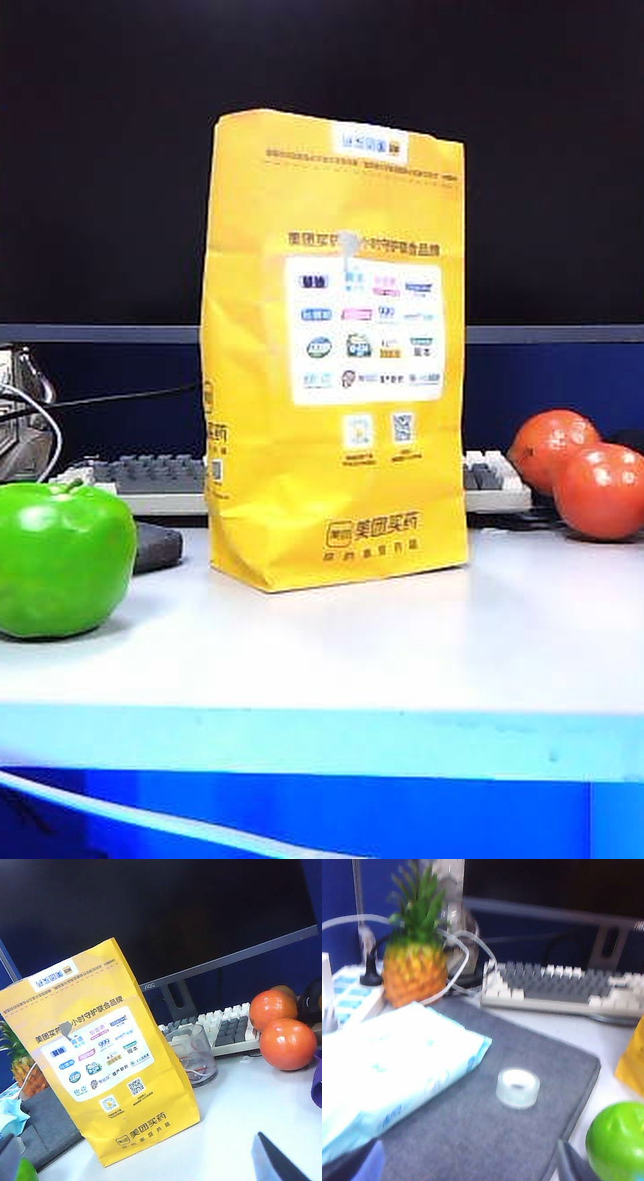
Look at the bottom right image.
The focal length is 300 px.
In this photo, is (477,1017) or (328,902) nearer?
(477,1017)

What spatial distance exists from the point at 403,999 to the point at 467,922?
0.617 feet

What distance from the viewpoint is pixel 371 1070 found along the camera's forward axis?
10.89 inches

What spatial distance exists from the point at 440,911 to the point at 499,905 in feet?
0.332

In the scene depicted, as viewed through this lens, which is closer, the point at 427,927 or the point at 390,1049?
the point at 390,1049

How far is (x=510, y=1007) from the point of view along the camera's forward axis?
1.828 ft

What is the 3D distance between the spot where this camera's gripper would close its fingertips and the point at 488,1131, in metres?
0.200

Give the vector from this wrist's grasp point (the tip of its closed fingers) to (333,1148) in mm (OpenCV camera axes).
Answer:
(-106, 58, 137)

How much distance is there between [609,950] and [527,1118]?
471 mm

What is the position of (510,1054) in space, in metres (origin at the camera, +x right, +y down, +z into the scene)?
(0.036, 0.045, 0.396)

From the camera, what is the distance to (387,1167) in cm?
24.4

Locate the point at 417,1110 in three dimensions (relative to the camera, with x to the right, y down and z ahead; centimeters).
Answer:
(-6.3, 8.8, 29.7)

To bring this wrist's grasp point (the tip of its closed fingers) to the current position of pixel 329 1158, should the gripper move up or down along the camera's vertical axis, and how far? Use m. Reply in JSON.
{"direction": "down", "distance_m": 0.065}

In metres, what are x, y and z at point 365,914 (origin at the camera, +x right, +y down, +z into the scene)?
(-0.244, -0.220, 0.651)

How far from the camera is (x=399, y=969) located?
0.465 metres

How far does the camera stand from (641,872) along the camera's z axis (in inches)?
18.62

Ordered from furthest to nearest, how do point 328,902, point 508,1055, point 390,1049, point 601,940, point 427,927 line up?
point 601,940 → point 328,902 → point 427,927 → point 508,1055 → point 390,1049

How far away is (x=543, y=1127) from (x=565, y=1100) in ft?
0.170

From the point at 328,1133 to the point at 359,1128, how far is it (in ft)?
0.070

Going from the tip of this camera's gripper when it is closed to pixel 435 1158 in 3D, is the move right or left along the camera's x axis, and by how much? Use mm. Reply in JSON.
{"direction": "left", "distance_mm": 34}

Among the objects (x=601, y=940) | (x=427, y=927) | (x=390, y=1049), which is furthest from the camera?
(x=601, y=940)

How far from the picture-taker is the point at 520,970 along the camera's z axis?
61.9 cm

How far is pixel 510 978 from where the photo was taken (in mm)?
592

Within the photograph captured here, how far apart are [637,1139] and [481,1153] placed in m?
0.128

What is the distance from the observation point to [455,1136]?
0.902 feet

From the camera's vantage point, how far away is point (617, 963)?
0.649m

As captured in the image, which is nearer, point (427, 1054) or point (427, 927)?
point (427, 1054)
